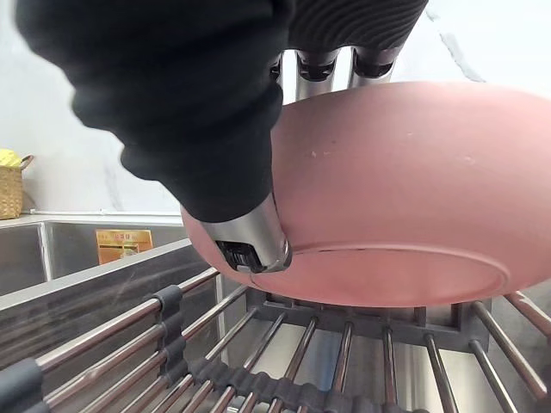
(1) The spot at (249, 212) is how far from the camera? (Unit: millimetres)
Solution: 74 mm.
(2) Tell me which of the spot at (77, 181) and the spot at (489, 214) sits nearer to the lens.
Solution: The spot at (489, 214).
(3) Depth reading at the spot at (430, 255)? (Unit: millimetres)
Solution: 158 mm.
